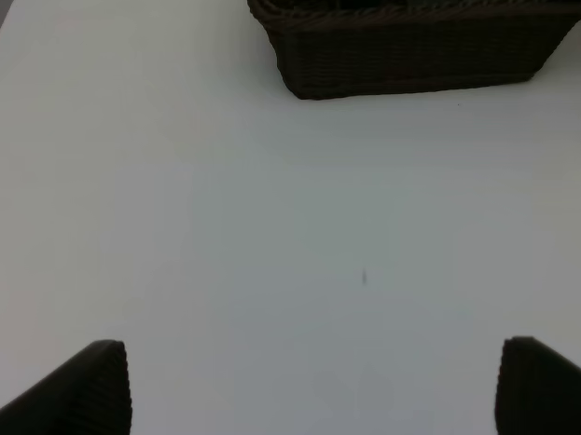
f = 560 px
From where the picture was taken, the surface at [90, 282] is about 42.0 cm away.
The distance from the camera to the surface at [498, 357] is 38.6 cm.
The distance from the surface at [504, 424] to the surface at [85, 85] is 50.9 cm.
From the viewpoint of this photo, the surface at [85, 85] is 53.7 cm away.
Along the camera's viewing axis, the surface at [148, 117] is 51.3 cm out.
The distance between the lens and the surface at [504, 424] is 11.9 cm.
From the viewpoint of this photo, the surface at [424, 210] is 45.4 cm away.
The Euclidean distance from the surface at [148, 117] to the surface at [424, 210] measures 25.7 cm.
